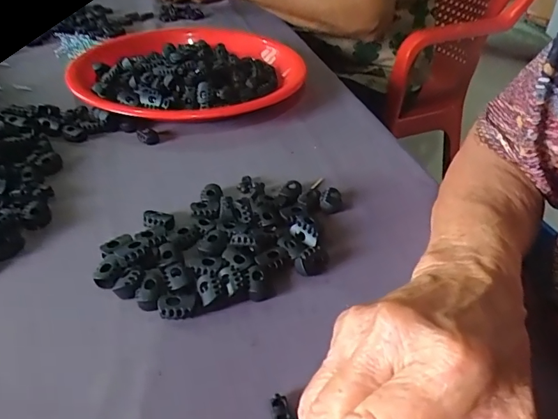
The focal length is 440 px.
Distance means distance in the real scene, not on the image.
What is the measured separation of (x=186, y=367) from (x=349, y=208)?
17.4cm

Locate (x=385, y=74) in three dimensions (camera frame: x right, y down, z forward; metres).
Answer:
(0.189, -0.240, 0.786)

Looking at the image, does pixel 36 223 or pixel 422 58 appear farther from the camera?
pixel 422 58

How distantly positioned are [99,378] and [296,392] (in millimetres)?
103

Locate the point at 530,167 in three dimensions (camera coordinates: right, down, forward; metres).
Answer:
(0.160, -0.027, 0.283)

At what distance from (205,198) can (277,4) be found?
0.47m

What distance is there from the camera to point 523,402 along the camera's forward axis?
0.17m

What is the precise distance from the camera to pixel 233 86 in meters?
0.45

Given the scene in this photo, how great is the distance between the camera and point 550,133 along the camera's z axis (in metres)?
0.28

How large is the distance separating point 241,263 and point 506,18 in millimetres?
725

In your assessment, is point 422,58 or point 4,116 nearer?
point 4,116

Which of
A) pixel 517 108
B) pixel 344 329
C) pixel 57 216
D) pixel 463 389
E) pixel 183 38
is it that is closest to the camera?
pixel 463 389

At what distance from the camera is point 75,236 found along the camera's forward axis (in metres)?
0.31

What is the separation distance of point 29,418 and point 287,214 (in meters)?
0.19

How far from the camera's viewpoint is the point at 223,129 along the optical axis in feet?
1.43

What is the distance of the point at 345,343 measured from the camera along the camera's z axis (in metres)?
0.18

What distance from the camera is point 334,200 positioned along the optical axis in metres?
0.34

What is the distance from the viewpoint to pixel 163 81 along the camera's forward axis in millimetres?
437

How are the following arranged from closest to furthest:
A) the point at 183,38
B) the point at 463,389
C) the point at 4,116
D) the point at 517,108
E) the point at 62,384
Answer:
the point at 463,389, the point at 62,384, the point at 517,108, the point at 4,116, the point at 183,38

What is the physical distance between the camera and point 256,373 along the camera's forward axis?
0.764 ft

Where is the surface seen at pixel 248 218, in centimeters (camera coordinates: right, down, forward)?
(-2.2, 0.7, 31.6)

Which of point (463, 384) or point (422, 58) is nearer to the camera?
point (463, 384)

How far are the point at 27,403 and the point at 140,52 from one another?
435 millimetres
